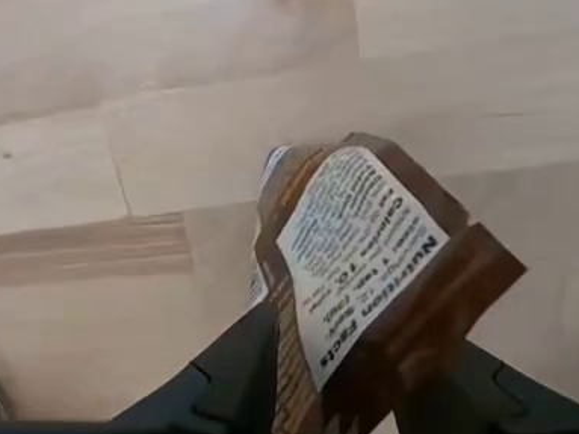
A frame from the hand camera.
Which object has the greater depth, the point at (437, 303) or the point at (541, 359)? Looks like the point at (541, 359).
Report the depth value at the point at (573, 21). I'd say 6.6 in.
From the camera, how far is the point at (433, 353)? The camera is 3.1 in from the point at (433, 353).
